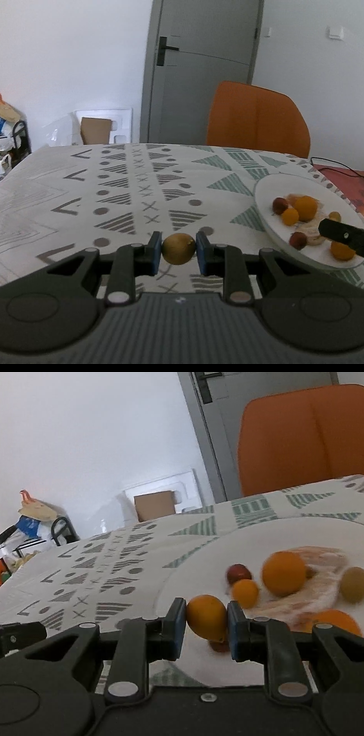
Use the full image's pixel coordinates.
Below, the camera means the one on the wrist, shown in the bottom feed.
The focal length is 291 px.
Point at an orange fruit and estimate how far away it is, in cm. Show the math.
Position in the image: (206, 617)
Edge pixels: (206, 594), (206, 639)
Size in pixels = 639 - 594 = 45 px
Physical size ≈ 2.0 cm
Depth = focal length · physical size / size in pixels = 291 · 2.0 / 45 = 12.9 cm
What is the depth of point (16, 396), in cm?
146.5
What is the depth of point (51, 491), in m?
1.77
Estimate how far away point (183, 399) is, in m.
1.51
